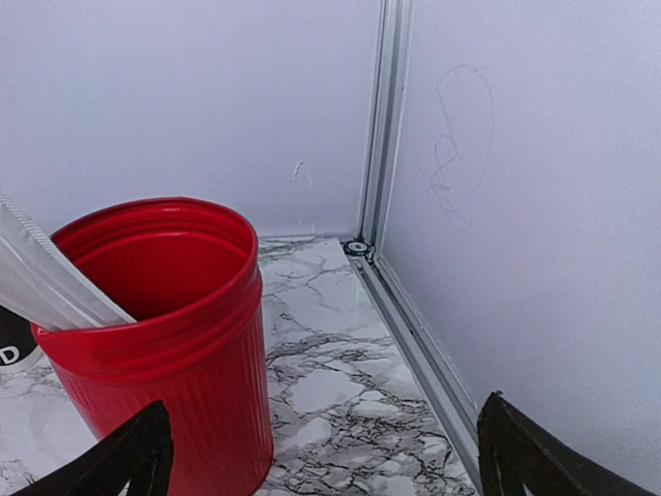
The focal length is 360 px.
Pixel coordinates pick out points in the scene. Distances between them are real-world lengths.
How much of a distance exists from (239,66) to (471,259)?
0.351 meters

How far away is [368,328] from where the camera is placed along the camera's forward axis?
1.083ft

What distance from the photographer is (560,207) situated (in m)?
0.207

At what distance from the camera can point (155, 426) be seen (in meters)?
0.083

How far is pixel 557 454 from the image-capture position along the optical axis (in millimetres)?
58

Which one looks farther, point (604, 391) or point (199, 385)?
point (604, 391)

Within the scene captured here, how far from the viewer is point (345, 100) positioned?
0.450 meters

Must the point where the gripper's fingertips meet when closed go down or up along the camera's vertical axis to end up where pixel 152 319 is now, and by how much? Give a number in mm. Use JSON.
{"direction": "up", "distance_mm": 30}

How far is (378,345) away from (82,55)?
490 millimetres

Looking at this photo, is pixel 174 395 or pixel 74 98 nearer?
pixel 174 395

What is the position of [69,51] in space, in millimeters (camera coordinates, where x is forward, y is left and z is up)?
(332, 325, 250)

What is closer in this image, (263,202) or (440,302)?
(440,302)

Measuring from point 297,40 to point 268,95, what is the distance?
0.081m

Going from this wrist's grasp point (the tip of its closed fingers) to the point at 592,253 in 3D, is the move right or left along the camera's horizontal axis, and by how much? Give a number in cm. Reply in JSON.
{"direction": "right", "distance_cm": 17.0}

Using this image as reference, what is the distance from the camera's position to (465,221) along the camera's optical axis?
324 mm

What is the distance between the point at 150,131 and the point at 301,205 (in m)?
0.234

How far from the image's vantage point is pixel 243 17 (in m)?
0.372

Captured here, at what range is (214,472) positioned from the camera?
141mm

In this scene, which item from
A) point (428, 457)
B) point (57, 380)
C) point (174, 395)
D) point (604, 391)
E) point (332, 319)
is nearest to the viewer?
point (174, 395)

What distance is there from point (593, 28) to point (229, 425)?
30.3cm

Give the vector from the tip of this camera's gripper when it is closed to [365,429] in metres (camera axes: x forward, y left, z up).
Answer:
(0.135, -0.029, -0.079)

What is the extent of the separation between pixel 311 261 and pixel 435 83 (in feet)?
0.833

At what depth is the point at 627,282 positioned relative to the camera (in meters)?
0.154

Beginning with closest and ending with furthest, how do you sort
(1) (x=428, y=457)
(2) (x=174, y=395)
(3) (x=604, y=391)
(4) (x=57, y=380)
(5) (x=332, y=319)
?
1. (2) (x=174, y=395)
2. (3) (x=604, y=391)
3. (1) (x=428, y=457)
4. (4) (x=57, y=380)
5. (5) (x=332, y=319)

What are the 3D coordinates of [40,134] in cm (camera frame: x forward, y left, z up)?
(36.9, 38.7, 15.2)

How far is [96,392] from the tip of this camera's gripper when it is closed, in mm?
78

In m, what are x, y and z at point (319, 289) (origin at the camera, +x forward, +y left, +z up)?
(0.381, 0.002, -0.048)
